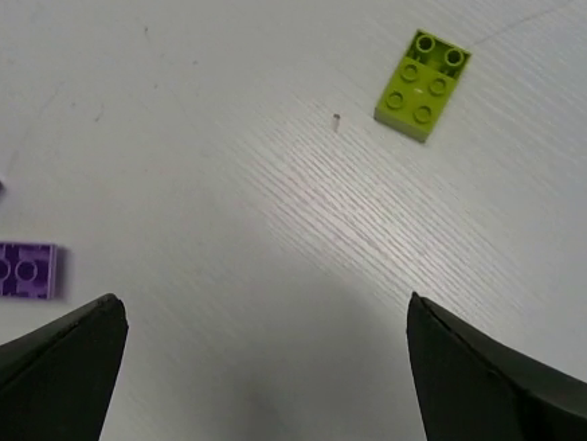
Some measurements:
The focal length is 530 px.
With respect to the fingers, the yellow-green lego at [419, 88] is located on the right.
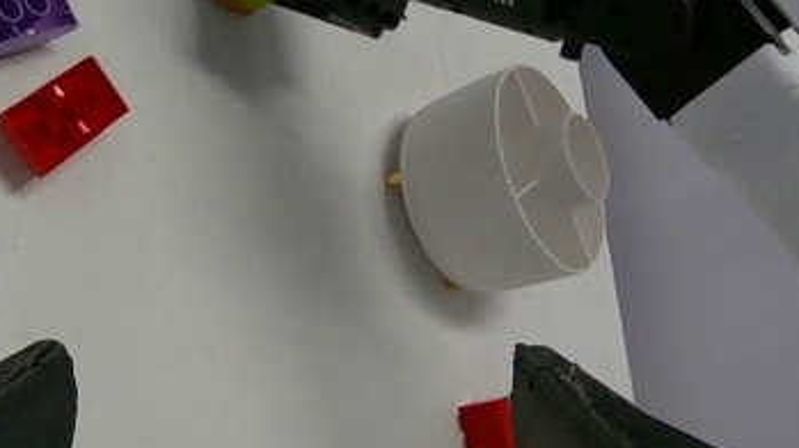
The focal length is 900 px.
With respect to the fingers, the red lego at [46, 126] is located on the left.
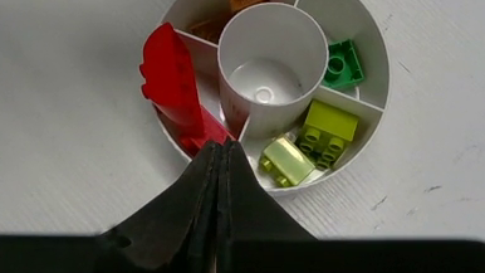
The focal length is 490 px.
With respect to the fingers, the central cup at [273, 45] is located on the right.
